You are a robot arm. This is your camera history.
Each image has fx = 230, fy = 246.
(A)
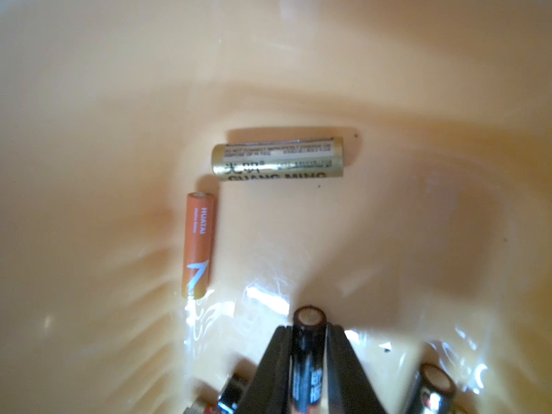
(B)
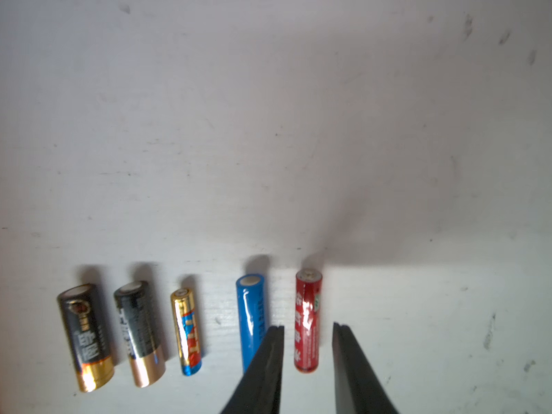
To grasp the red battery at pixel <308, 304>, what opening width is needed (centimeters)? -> 1.3cm
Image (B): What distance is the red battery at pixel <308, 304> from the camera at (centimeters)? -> 11.0cm
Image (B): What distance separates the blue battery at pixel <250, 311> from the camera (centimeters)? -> 10.9cm
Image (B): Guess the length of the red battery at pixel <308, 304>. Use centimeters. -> 5.0cm
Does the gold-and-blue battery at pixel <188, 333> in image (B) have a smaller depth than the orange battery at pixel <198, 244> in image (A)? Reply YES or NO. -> NO
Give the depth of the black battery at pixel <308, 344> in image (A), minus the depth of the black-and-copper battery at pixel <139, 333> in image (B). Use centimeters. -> -2.9cm
